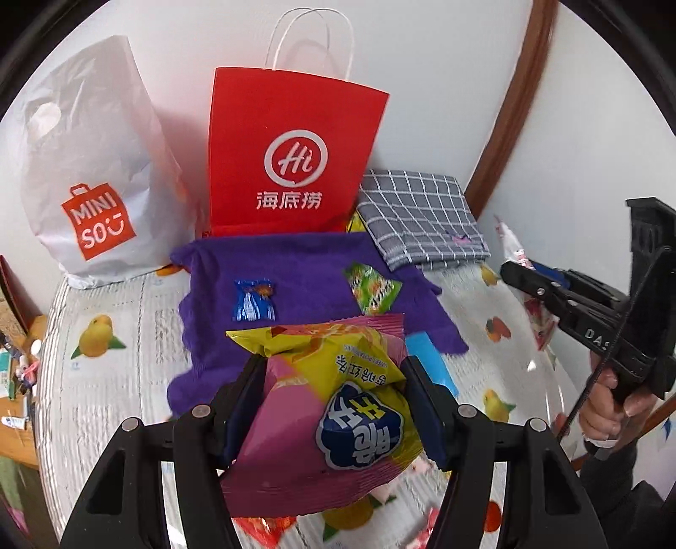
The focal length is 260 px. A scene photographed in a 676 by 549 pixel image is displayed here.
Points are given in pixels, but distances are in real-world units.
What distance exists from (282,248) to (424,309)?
236mm

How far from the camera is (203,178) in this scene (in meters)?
0.38

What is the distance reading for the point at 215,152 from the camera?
0.835 ft

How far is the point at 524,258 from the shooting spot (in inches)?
6.48

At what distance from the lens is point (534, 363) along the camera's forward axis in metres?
0.38

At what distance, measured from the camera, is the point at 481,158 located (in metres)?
0.59

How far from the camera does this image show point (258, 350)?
0.343 feet

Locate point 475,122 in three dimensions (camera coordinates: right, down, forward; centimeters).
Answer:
(37.2, -44.4, 49.2)

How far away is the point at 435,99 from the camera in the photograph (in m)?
0.42

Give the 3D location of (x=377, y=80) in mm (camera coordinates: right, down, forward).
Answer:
(82, -394, 356)

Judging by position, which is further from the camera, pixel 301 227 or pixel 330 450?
pixel 301 227

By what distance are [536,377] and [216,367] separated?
20.25 inches

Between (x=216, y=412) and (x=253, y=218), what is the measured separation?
33.0cm

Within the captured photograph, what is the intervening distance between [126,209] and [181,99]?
0.670 ft

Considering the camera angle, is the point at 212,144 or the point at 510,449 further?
the point at 212,144

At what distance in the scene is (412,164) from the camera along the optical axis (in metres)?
0.54

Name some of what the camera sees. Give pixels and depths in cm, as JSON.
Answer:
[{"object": "pink-yellow chip bag", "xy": [334, 405], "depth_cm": 8.0}, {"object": "red paper bag", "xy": [291, 156], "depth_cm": 29.9}, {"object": "purple cloth", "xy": [304, 261], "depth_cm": 40.1}]

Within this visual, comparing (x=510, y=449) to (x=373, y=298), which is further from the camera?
(x=373, y=298)
